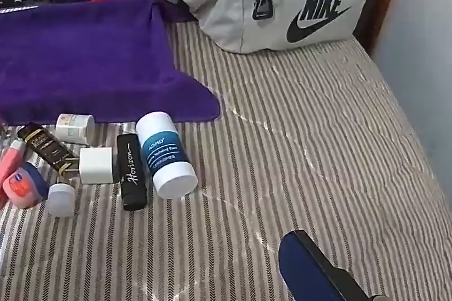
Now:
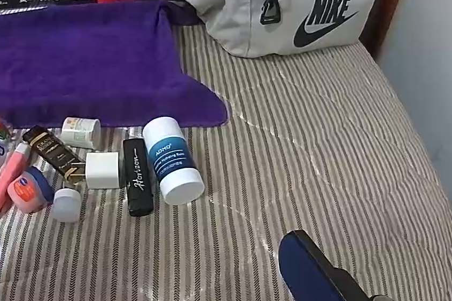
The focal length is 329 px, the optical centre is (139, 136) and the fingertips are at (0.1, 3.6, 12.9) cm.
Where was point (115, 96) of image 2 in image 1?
[108, 93]
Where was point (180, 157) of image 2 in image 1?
[173, 151]
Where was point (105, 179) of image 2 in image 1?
[99, 174]
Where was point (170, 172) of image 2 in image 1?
[163, 165]
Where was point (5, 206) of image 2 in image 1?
[0, 202]
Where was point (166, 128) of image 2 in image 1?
[159, 123]
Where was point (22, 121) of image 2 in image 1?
[16, 118]
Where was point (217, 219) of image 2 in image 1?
[211, 212]
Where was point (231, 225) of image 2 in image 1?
[225, 218]
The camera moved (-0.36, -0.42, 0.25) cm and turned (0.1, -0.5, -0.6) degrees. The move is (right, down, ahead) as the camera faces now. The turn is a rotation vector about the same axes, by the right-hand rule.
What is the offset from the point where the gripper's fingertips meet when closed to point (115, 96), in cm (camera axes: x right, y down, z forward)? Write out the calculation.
Same point in image 1: (108, 93)
Lens distortion: small
With the camera's turn undone = (108, 93) rotated by (-0.1, 0.5, 0.6) degrees = (111, 93)
Parallax in x = 111 - 115 = -4 px, too small to triangulate
Depth ≈ 31.8 cm
Right of the camera = (x - centre x) · depth / focal length = (115 - 139) · 31.8 / 329 = -2.3 cm
Down from the camera = (y - centre y) · depth / focal length = (96 - 136) · 31.8 / 329 = -3.9 cm
From the fingertips = (right, down, depth) - fingertips = (-2.3, -3.9, 31.8) - (0.1, 3.6, 12.9) = (-2.4, -7.5, 18.9) cm
Between the fingers? no
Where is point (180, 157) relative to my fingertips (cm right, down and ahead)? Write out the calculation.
Same point in image 1: (173, 151)
Lens distortion: small
With the camera's turn undone = (173, 151) rotated by (-0.1, 0.5, 0.6) degrees = (176, 152)
Parallax in y = 152 - 157 = -5 px, too small to triangulate
Depth ≈ 27.2 cm
Right of the camera = (x - centre x) · depth / focal length = (180 - 139) · 27.2 / 329 = 3.4 cm
Down from the camera = (y - centre y) · depth / focal length = (157 - 136) · 27.2 / 329 = 1.7 cm
From the fingertips = (right, down, depth) - fingertips = (3.4, 1.7, 27.2) - (0.1, 3.6, 12.9) = (3.3, -1.9, 14.3) cm
Between the fingers? no
